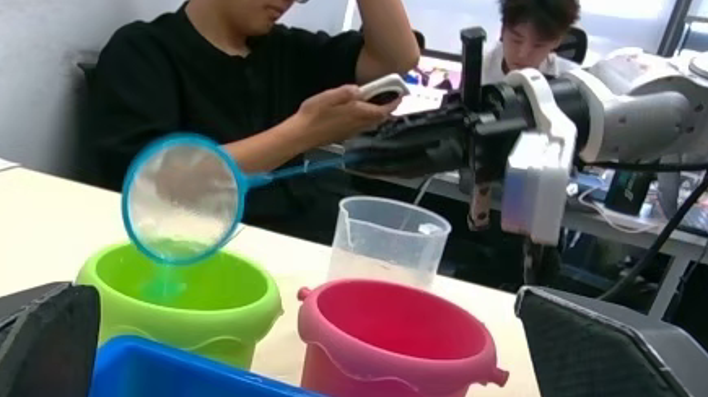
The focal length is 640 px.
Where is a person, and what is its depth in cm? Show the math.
Position in the image: (243, 61)
Edge pixels: (109, 39), (402, 6)
Size in the image = sqrt((402 - 109)^2 + (39 - 6)^2) = 295 px
True size ≈ 42.9 cm
Distance = focal length * true size / size in the image = 640 * 42.9 / 295 = 93.1 cm
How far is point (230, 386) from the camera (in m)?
0.287
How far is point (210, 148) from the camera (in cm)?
34.4
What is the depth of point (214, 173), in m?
0.352
